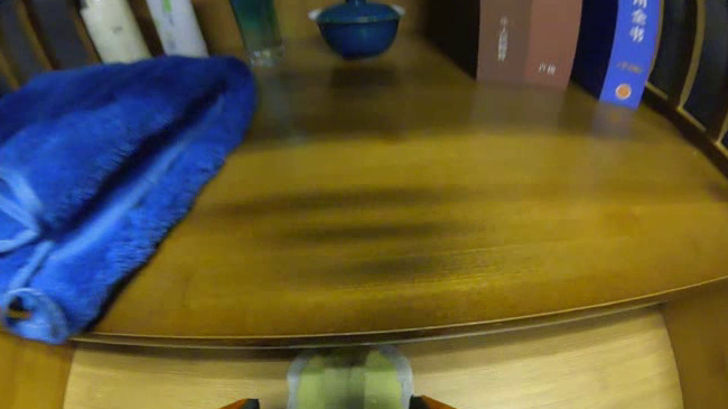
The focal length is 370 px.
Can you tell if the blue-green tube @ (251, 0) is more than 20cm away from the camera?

Yes

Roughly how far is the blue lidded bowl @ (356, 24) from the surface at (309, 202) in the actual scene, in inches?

Going straight from the blue lidded bowl @ (356, 24) to the surface at (309, 202) covers 6.7in.

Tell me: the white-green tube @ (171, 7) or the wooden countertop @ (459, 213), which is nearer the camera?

Of the white-green tube @ (171, 7) and the wooden countertop @ (459, 213), nearest the camera position is the wooden countertop.

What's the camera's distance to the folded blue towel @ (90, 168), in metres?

The folded blue towel @ (90, 168) sits 0.111m from the camera.

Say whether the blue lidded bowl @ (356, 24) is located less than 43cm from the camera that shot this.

Yes

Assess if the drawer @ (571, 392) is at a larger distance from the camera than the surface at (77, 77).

No

